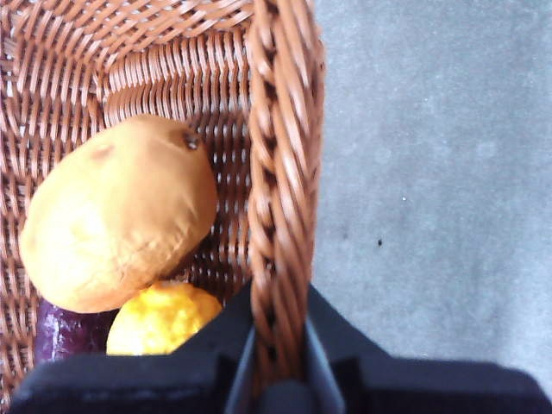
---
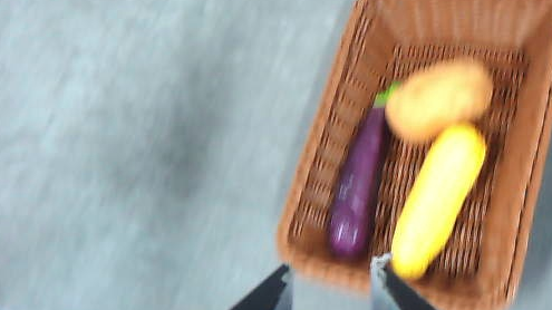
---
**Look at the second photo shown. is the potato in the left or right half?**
right

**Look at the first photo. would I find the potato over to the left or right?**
left

